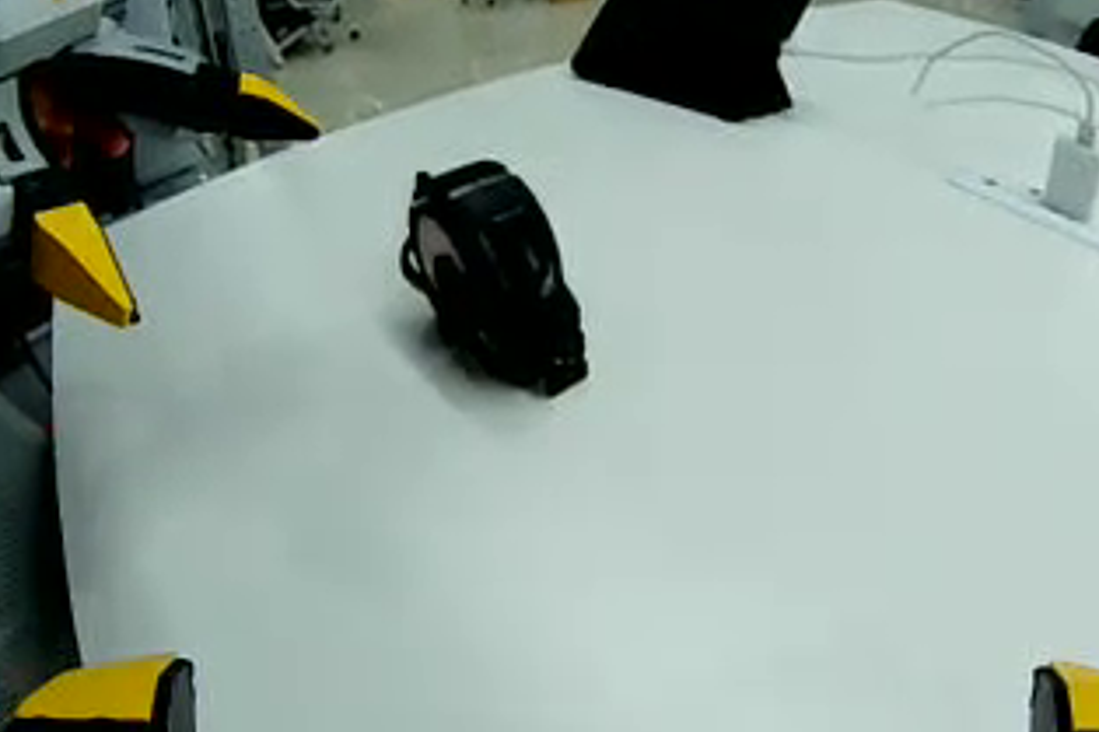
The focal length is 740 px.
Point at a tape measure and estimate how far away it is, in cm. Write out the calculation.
Pixel: (498, 278)
Opposite edges: (450, 169), (522, 385)
Span in pixels = √((522 - 450)² + (385 - 169)²) = 228 px
Physical span ≈ 10.3 cm
Distance from the camera = focal length · physical span / span in pixels = 740 · 10.3 / 228 = 33.4 cm
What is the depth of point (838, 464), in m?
0.281
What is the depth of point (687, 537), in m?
0.258
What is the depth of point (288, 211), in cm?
51.2
